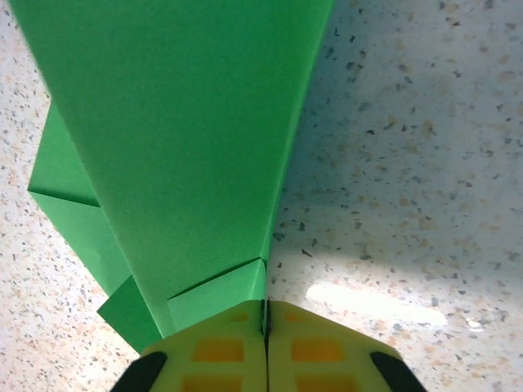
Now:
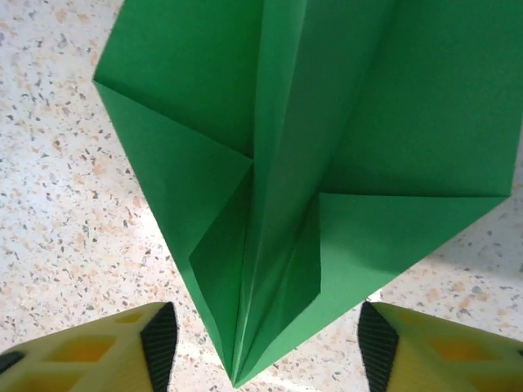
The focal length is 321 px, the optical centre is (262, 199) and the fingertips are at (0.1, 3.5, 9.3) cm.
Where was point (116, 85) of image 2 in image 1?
[46, 191]
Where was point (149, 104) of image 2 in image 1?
[72, 199]
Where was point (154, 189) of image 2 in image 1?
[92, 259]
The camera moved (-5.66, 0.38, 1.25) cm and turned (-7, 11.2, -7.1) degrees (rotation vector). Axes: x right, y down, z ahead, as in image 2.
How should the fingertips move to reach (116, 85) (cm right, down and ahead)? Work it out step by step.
In image 1: (46, 191)
Lens distortion: small
Without the rotation = (46, 191) rotated by (7, -11.2, 7.1) degrees = (-60, 110)
Parallax in x = -60 − 116 = -176 px
Pixels from centre = -60 − 262 = -322 px
Depth = (focal length × move right − pixels from centre × move ahead) ÷ parallax = (321 × (-5.66) − (-322) × 1.25) ÷ (-176) = (-1816.86 − (-402.5)) ÷ (-176) = -1414.36 ÷ (-176) = 8.0 cm
Right of the camera = (x − centre x) × depth ÷ focal length = (116 − 262) × 8.0 ÷ 321 = -3.6 cm
Down from the camera = (y − centre y) × depth ÷ focal length = (85 − 199) × 8.0 ÷ 321 = -2.8 cm
Offset = (right, down, depth) − fingertips = (-3.6, -2.8, 8.0) − (0.1, 3.5, 9.3) = (-3.7, -6.3, -1.3) cm
Between the fingers? no
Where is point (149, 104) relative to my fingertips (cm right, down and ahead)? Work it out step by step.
In image 1: (72, 199)
Lens distortion: small
Without the rotation = (72, 199) rotated by (7, -11.2, 7.1) degrees = (-24, 125)
Parallax in x = -24 − 149 = -173 px
Pixels from centre = -24 − 262 = -286 px
Depth = (focal length × move right − pixels from centre × move ahead) ÷ parallax = (321 × (-5.66) − (-286) × 1.25) ÷ (-173) = (-1816.86 − (-357.5)) ÷ (-173) = -1459.36 ÷ (-173) = 8.4 cm
Right of the camera = (x − centre x) × depth ÷ focal length = (149 − 262) × 8.4 ÷ 321 = -3.0 cm
Down from the camera = (y − centre y) × depth ÷ focal length = (104 − 199) × 8.4 ÷ 321 = -2.5 cm
Offset = (right, down, depth) − fingertips = (-3.0, -2.5, 8.4) − (0.1, 3.5, 9.3) = (-3.1, -6.0, -0.9) cm
Between the fingers? no
